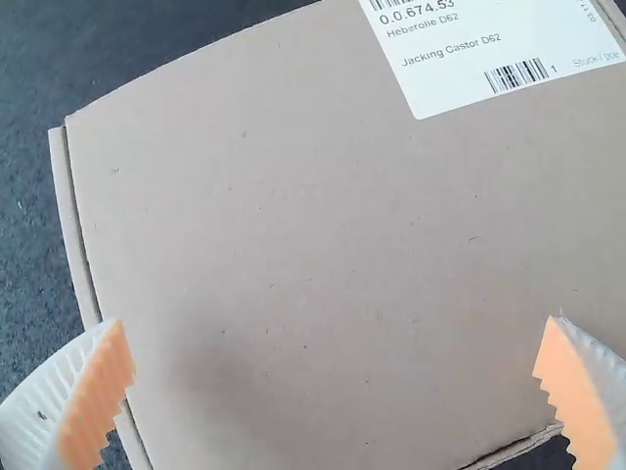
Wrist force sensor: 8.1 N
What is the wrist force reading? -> 8.1 N
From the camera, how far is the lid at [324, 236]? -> Close to 138 mm.
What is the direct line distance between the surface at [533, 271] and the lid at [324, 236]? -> 55 mm
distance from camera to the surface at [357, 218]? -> I'd say 138 mm.
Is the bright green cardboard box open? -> The cardboard box is brown, not green, and it looks closed.
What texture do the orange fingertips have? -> Jagged, sawtooth-like ridges
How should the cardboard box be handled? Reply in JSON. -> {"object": "cardboard box", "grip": "hold firmly by opposite edges", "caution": "avoid crushing the cardboard and keep it level"}
